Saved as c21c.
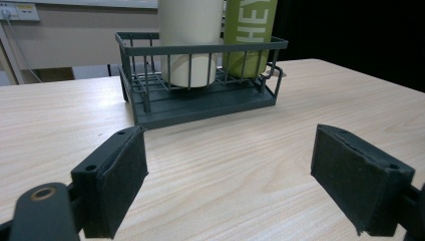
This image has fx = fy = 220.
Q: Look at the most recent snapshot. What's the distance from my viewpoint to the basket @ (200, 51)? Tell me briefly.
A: 26.1 cm.
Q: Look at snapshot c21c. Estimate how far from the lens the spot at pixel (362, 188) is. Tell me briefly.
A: Looks like 7.2 cm.
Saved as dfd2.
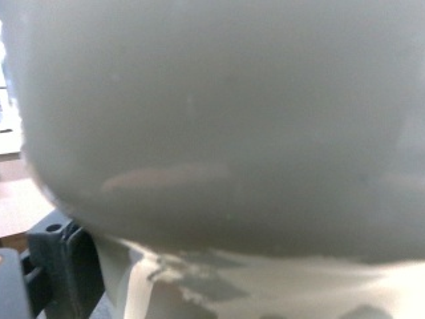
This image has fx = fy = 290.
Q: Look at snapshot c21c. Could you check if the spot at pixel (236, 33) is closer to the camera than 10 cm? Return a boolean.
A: False
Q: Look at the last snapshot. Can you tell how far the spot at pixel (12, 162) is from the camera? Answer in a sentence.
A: The depth is 121.5 cm.
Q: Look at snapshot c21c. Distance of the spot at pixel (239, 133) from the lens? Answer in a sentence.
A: Its depth is about 29.1 cm.
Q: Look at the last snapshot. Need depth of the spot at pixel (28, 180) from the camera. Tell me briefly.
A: Close to 126.0 cm.
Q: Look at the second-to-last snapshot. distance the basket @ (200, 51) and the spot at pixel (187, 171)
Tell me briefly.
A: Roughly 14.0 cm in a straight line.
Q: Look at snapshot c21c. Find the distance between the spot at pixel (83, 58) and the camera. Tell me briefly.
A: Close to 138.5 cm.
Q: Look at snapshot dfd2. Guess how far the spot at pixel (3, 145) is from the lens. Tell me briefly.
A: About 117.7 cm.
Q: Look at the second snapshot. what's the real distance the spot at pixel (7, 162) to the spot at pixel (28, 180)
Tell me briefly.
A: Best guess: 10.2 cm.
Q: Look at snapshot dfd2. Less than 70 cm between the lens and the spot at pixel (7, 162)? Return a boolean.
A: False
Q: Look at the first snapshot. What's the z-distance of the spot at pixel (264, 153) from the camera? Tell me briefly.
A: Estimated at 25.8 cm.
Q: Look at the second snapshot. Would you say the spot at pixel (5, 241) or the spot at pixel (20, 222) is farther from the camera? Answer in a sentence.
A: That's the spot at pixel (5, 241).
